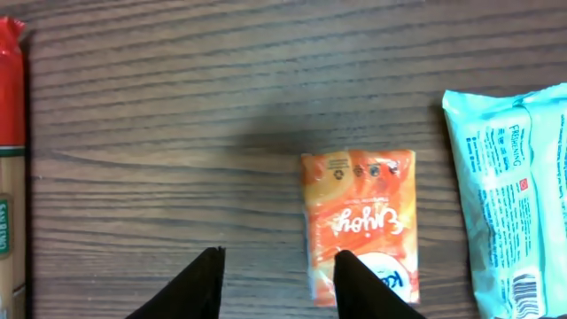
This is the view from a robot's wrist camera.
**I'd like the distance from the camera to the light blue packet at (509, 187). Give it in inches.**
5.2 inches

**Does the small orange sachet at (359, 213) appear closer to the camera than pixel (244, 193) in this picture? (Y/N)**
Y

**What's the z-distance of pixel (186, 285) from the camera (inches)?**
2.6 inches

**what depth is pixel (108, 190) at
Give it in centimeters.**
16.0 centimeters

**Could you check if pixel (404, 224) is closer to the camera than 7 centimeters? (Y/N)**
N

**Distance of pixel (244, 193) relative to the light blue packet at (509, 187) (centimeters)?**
13.0 centimeters

